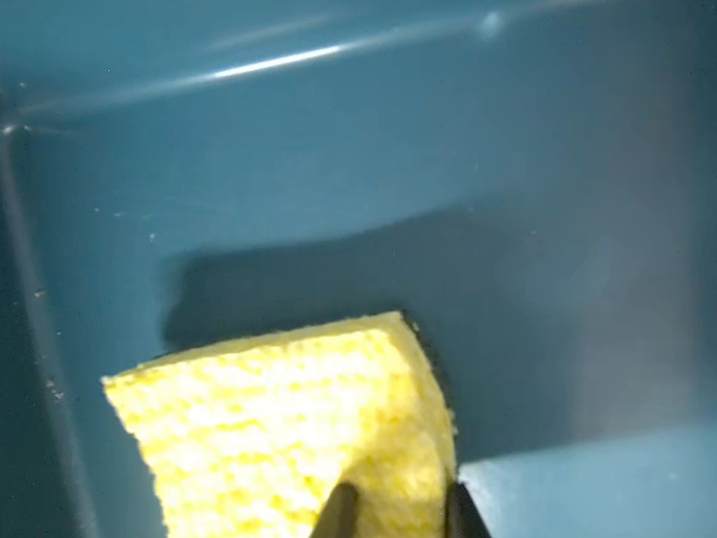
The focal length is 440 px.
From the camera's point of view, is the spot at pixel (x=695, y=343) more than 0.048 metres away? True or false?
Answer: True
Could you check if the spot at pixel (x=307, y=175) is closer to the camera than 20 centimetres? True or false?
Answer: True
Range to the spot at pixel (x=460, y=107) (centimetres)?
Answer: 10.3
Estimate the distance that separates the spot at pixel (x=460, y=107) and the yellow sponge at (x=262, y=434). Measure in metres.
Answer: 0.081
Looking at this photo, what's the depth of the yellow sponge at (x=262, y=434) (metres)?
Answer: 0.093
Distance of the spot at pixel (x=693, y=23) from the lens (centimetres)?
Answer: 8.9
